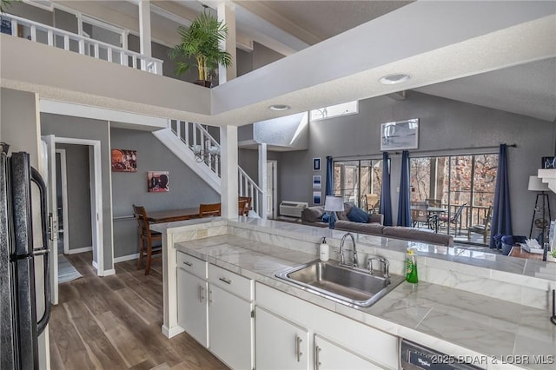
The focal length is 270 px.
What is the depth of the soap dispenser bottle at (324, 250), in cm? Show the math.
Edge pixels: (324, 236), (324, 261)
True size: about 19.5 cm
Size in pixels = 261 - 236 = 25 px
Depth = focal length * true size / size in pixels = 270 * 19.5 / 25 = 210.6 cm
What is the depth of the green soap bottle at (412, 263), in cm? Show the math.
Edge pixels: (412, 248), (411, 283)
True size: about 21.6 cm
Size in pixels = sqrt((412 - 411)^2 + (283 - 248)^2) = 35 px
Depth = focal length * true size / size in pixels = 270 * 21.6 / 35 = 166.6 cm
